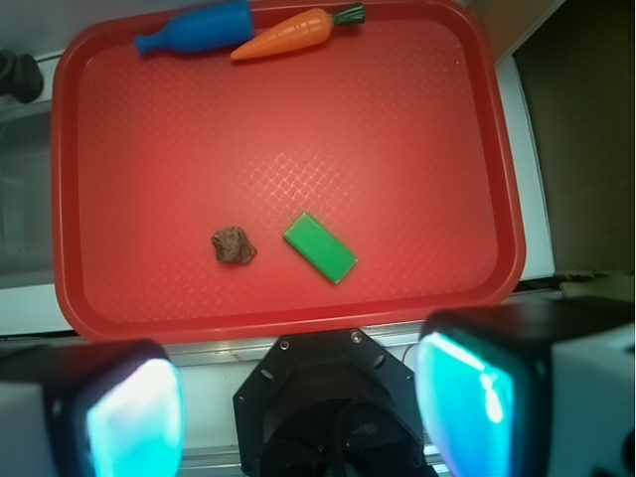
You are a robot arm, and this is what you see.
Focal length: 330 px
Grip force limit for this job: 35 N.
What's the distance to the carrot seen at (289,35) from the camera position in cm?
Answer:
That's 30.1 centimetres.
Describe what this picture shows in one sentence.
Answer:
A gripper's camera looks down on a red tray holding a blue bottle-shaped object, an orange carrot, a green block and a small brown lump.
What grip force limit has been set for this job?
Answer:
35 N
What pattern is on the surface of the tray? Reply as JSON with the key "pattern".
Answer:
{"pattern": "crosshatched diamond texture"}
Give me the depth of the bottle seen at (197,28). [cm]
Answer:
Looks like 29.2 centimetres.
How far do you reckon the carrot seen at (289,35) is from the bottle seen at (197,28) in cm?
Answer:
Approximately 8.6 centimetres.
